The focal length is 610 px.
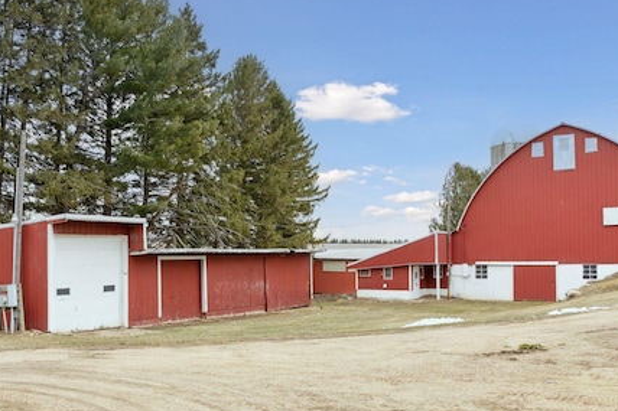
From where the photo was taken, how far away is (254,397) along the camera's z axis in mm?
7630

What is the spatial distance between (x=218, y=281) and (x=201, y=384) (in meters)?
14.4

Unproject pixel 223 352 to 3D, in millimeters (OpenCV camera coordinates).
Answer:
(-1673, 2867, 11646)

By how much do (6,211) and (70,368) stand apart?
15.1 metres

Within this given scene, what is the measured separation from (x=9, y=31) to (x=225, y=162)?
11.9 m

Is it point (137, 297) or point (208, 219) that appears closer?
point (137, 297)

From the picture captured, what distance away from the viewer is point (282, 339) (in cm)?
1377

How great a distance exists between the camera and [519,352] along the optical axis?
1038 centimetres

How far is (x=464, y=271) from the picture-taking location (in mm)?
33591

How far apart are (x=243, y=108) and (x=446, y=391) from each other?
27.2m

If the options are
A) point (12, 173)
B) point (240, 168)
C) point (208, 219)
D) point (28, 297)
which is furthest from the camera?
point (240, 168)

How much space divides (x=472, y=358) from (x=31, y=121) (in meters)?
19.0

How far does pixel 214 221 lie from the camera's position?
91.2 ft

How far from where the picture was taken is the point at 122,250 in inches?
728

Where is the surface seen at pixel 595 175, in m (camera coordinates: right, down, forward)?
(13.82, -1.42, 30.01)

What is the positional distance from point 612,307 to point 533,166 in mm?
16262

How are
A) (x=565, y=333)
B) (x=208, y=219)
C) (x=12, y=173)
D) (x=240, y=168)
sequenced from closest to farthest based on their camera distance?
(x=565, y=333) → (x=12, y=173) → (x=208, y=219) → (x=240, y=168)

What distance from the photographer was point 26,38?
75.0ft

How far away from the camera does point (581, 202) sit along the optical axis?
99.1 ft

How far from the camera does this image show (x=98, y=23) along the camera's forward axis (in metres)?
23.5

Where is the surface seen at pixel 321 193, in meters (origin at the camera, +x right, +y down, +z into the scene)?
(0.73, -0.67, 37.15)

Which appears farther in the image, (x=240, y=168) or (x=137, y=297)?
(x=240, y=168)

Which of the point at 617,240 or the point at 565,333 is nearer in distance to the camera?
the point at 565,333
